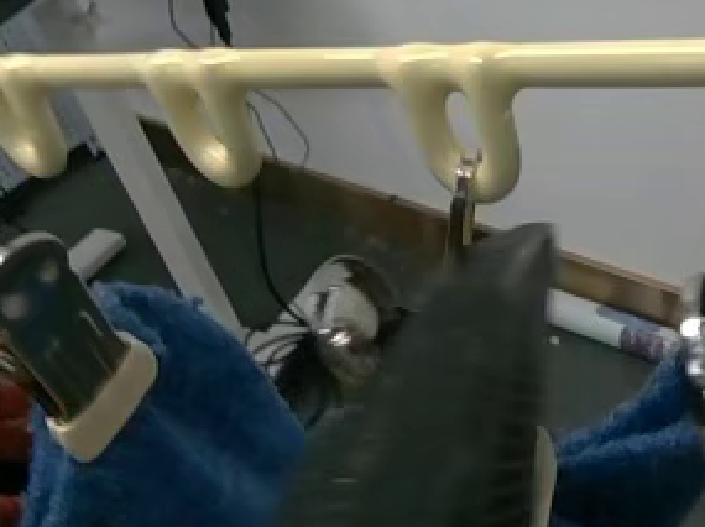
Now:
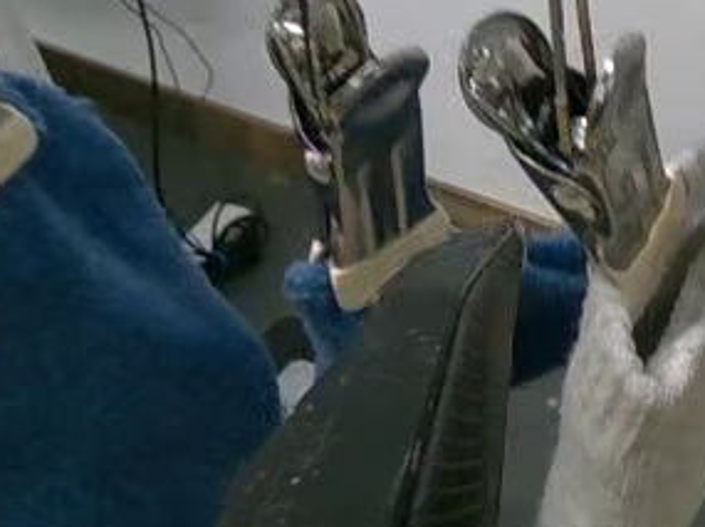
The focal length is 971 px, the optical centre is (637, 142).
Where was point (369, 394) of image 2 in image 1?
on the gripper
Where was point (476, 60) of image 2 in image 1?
moved
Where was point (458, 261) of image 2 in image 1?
on the gripper
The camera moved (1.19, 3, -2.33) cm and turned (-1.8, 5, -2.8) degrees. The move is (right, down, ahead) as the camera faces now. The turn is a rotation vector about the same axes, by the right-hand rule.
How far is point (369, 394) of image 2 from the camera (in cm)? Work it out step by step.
In image 1: it moves with the camera, so can't triangulate
Depth: about 7.0 cm
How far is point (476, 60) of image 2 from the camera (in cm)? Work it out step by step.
In image 1: it moved, so can't triangulate
Depth: about 13.8 cm
